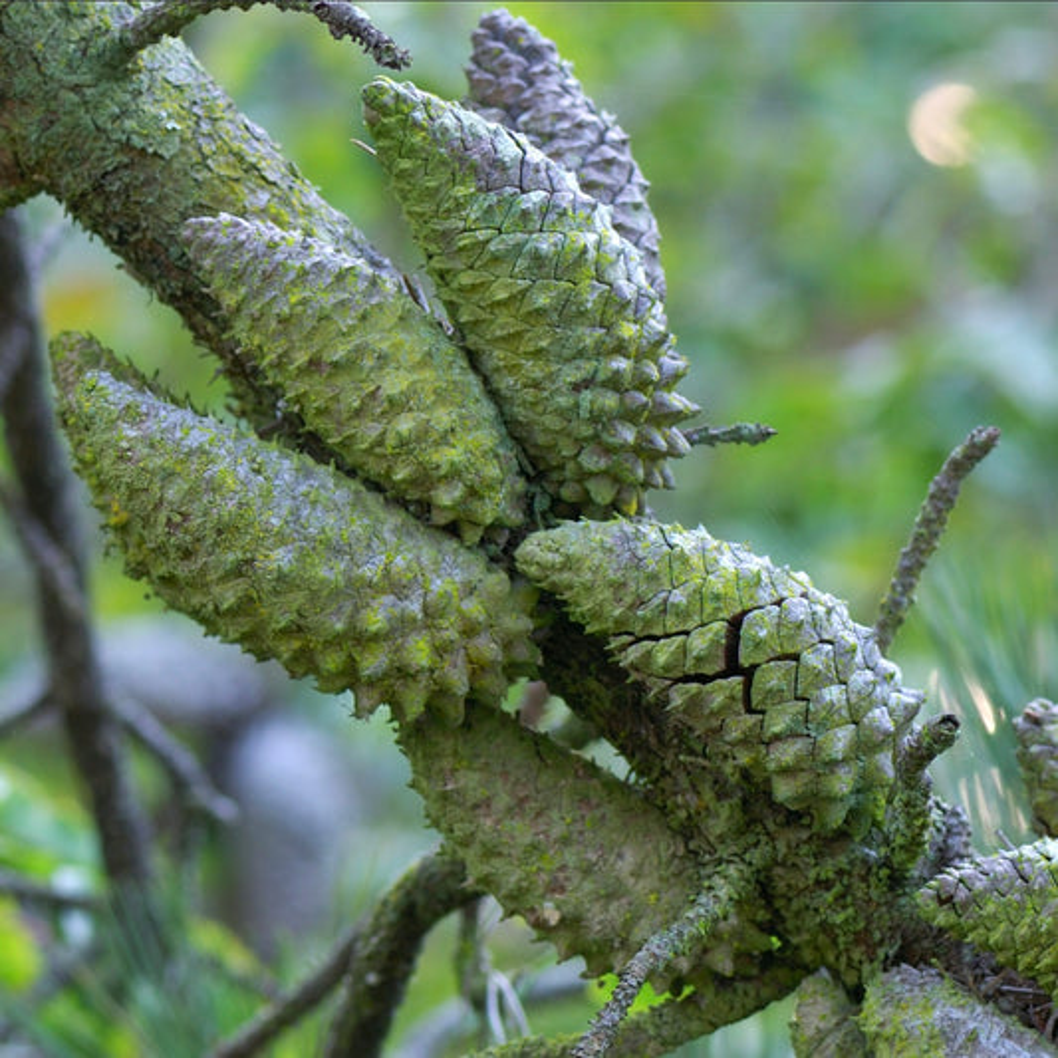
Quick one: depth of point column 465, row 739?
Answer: 41.5 centimetres.
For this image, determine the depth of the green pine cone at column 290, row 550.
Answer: 39.6 centimetres.
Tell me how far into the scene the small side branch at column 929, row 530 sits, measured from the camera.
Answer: 42.4 centimetres.
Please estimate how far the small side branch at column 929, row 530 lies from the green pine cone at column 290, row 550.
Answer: 13.7 centimetres.
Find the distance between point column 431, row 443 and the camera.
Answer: 40.8 centimetres.
